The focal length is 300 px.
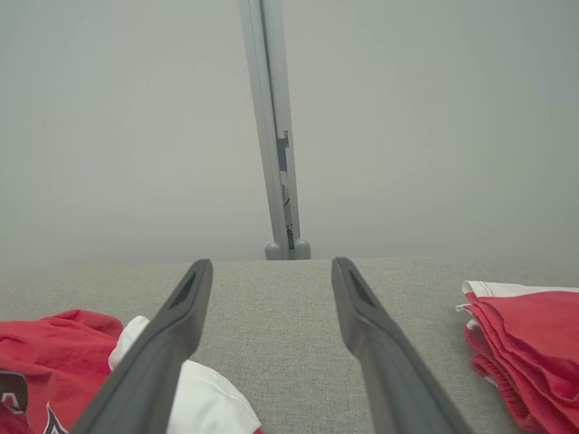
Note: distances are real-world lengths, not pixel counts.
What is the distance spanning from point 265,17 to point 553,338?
0.607 metres

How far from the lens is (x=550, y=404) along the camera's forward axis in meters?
0.173

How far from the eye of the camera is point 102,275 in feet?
1.460

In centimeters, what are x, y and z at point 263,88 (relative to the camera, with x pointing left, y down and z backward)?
(5.4, -25.0, -60.3)

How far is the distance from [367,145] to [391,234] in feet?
0.720

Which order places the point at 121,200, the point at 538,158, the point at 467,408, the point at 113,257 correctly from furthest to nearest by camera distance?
1. the point at 113,257
2. the point at 121,200
3. the point at 538,158
4. the point at 467,408

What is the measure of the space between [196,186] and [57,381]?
55.0 cm

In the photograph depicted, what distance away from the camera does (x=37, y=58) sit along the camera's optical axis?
596 millimetres

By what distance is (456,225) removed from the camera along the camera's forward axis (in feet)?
2.278

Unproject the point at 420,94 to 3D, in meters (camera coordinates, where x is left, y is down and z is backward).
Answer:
(-0.240, -0.226, -0.591)

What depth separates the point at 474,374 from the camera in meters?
0.239

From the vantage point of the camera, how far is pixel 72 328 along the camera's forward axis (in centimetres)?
22.1

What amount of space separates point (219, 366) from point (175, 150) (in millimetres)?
529

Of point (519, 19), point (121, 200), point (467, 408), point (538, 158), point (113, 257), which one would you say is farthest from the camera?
point (113, 257)

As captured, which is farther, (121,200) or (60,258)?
(60,258)

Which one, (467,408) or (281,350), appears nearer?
(467,408)

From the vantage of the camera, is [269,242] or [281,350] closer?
[281,350]

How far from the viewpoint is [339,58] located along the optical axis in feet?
1.893

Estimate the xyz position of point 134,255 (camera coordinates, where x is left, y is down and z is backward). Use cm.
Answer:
(42.8, 10.5, -79.0)

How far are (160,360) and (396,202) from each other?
67.7 centimetres

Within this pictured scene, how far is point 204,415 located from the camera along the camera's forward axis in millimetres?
179

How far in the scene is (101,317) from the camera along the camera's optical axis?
249 mm

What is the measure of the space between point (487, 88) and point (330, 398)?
1.990 feet
